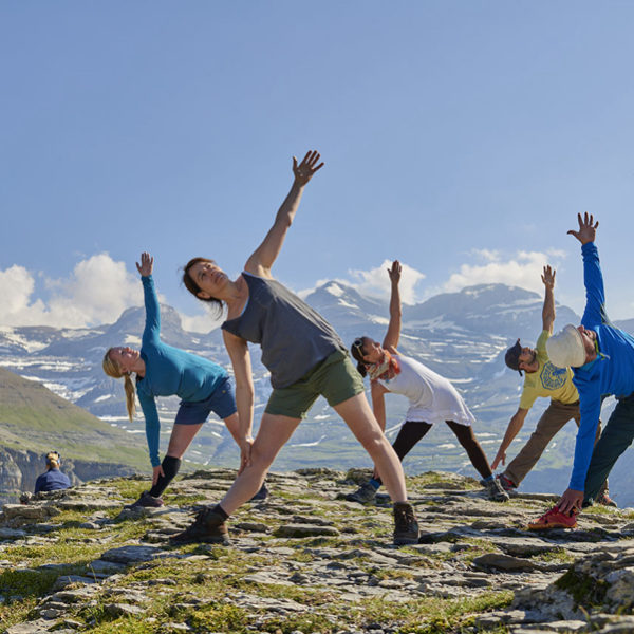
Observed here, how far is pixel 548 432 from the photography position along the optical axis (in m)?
15.5

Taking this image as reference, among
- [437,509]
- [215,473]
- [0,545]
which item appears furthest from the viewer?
[215,473]

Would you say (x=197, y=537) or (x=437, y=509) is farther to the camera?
(x=437, y=509)

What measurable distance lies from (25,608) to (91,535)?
15.3 feet

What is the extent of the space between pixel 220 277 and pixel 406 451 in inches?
254

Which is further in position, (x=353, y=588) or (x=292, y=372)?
(x=292, y=372)

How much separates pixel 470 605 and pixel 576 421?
11.5 meters

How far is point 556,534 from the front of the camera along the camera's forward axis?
31.5 feet

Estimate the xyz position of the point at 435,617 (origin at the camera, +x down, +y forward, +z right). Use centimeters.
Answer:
(244, 507, 97)

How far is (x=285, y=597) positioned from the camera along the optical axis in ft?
20.1

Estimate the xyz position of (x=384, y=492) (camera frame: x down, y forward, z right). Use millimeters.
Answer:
(4403, 15609, 1679)

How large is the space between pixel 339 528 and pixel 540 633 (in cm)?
713

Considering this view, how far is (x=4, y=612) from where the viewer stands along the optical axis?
22.4 ft

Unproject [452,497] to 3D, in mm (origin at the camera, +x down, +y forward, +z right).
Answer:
(4285, 14836, 3229)

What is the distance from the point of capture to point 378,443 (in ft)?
27.9

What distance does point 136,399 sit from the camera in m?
13.3

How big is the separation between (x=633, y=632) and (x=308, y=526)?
7332 mm

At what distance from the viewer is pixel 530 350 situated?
14.1m

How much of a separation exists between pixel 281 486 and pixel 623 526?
9.89m

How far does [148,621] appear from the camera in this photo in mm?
5586

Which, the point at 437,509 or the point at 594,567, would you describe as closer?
the point at 594,567

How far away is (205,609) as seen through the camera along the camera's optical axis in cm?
574

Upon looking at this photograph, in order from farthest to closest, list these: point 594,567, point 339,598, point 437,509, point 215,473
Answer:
point 215,473 > point 437,509 > point 339,598 > point 594,567
